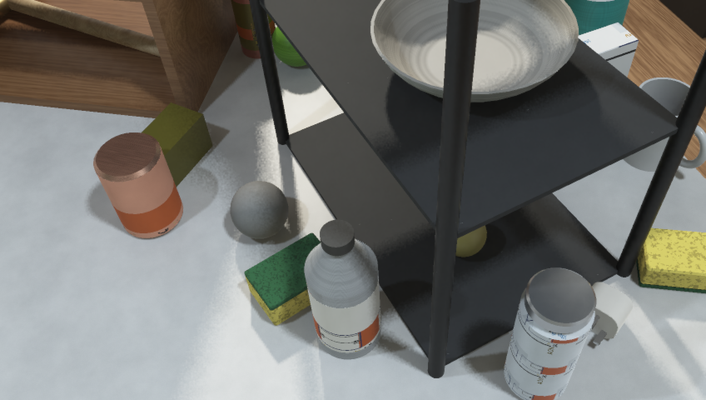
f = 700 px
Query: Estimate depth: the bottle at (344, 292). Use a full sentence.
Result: In this image, the depth of the bottle at (344, 292) is roughly 618 mm.
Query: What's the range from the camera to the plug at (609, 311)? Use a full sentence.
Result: The distance from the camera to the plug at (609, 311) comes out to 681 mm.
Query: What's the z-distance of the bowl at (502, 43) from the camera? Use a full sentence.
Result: Measured from the camera, the bowl at (502, 43) is 665 mm away.
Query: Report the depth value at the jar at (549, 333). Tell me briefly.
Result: The jar at (549, 333) sits 569 mm from the camera.
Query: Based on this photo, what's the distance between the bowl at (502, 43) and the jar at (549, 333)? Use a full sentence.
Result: The bowl at (502, 43) and the jar at (549, 333) sit about 276 mm from each other.
